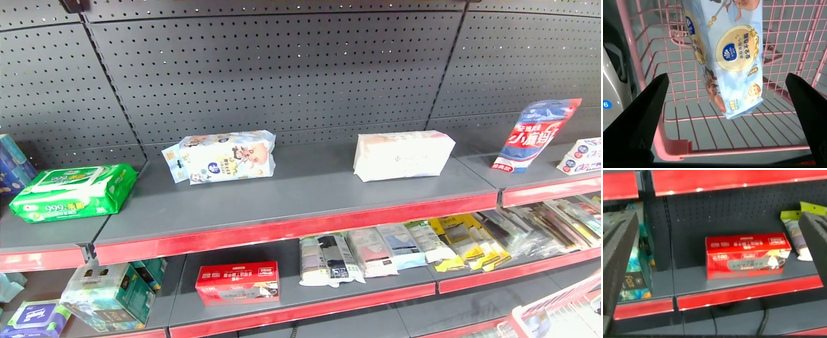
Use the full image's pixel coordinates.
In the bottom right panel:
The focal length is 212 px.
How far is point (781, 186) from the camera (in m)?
0.759
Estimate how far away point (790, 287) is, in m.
0.665
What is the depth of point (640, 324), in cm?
92.3
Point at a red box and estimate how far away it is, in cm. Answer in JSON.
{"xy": [746, 255], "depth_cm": 59.0}
